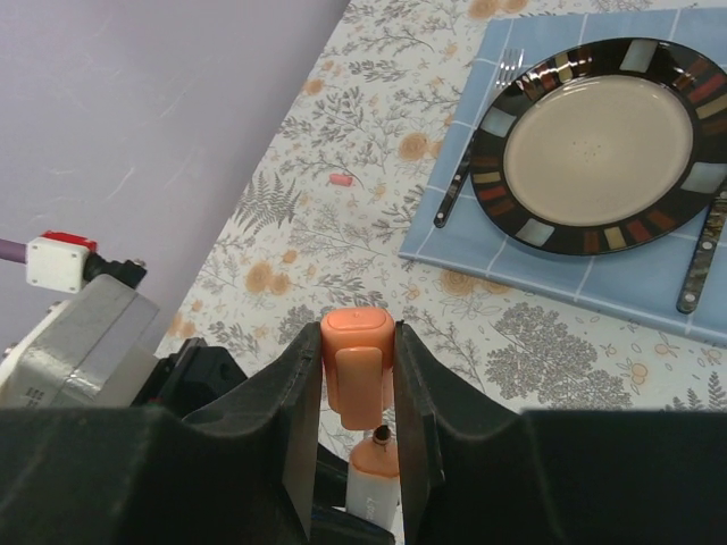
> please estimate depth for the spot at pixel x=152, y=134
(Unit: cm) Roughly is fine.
59
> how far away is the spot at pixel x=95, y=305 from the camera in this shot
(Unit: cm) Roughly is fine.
14
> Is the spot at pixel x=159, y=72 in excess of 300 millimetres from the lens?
yes
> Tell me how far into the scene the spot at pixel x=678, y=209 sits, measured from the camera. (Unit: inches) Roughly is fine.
14
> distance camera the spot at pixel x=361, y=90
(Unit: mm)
618
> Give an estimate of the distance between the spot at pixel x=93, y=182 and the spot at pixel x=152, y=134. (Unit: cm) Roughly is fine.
10
